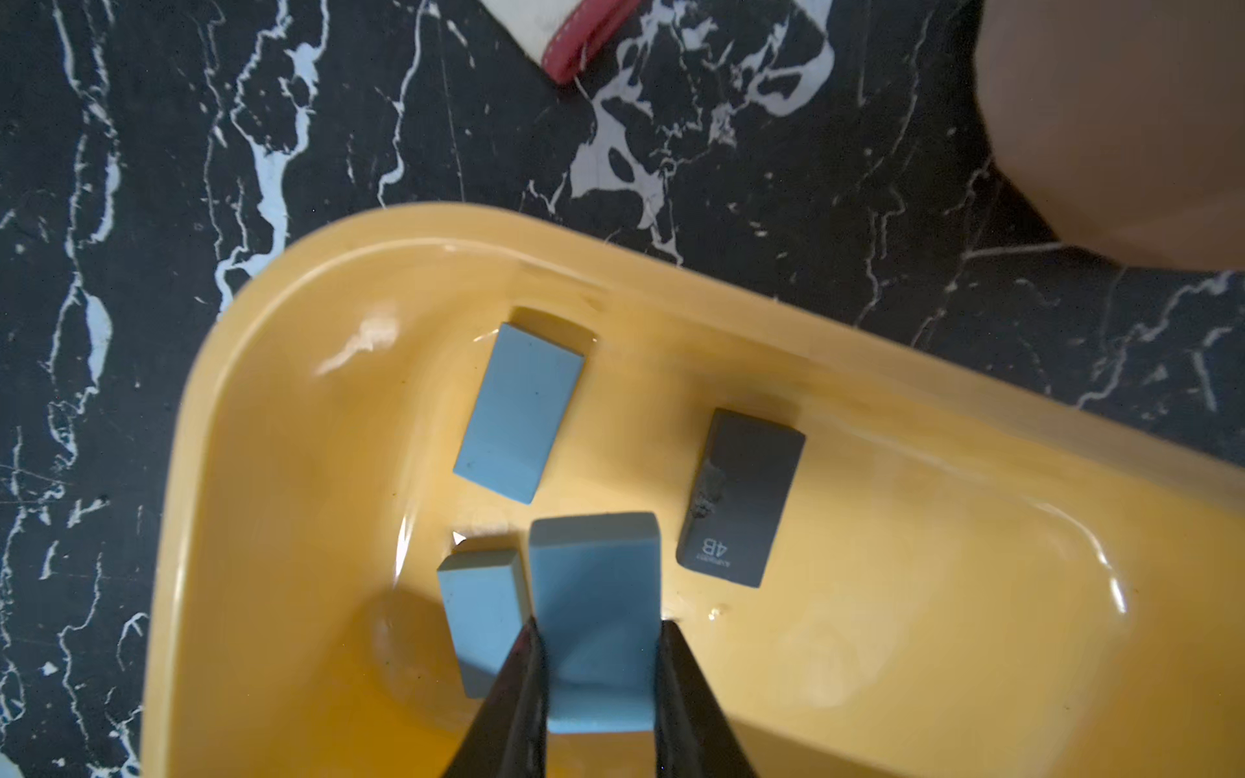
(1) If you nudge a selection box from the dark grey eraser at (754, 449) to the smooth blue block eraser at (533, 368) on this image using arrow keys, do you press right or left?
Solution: left
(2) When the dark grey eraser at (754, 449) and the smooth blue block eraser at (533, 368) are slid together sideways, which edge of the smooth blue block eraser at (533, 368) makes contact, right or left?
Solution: right
